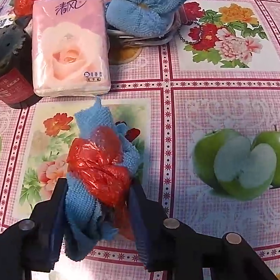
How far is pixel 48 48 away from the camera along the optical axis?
0.130 metres

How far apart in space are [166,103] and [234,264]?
0.119 metres

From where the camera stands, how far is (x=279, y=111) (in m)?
0.141

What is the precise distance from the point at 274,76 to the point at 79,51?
0.159 meters

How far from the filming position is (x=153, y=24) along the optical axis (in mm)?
129

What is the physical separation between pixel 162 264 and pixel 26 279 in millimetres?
46

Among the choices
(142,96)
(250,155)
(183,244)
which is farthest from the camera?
(142,96)

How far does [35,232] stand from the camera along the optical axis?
0.229 feet

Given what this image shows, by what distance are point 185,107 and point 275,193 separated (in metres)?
0.091

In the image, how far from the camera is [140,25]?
0.132 metres

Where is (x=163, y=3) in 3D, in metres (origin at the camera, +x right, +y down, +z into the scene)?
(0.020, -0.090, 0.123)

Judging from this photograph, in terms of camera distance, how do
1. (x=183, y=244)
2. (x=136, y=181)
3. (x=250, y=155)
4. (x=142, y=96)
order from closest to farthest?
(x=183, y=244) < (x=136, y=181) < (x=250, y=155) < (x=142, y=96)

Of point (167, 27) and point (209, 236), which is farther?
point (167, 27)

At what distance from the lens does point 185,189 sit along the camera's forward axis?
13.4 centimetres

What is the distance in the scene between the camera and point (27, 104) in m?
0.164

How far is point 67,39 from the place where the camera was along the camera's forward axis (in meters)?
0.132

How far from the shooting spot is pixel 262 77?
15.2 centimetres

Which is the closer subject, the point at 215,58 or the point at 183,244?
the point at 183,244

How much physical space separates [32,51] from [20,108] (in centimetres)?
5.8

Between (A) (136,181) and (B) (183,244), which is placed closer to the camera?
(B) (183,244)

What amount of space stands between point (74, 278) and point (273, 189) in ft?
0.478

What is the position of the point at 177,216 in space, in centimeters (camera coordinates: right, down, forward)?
(2.5, 4.8, 12.8)

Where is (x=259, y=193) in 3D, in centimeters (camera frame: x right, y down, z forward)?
(8.2, 3.6, 12.5)
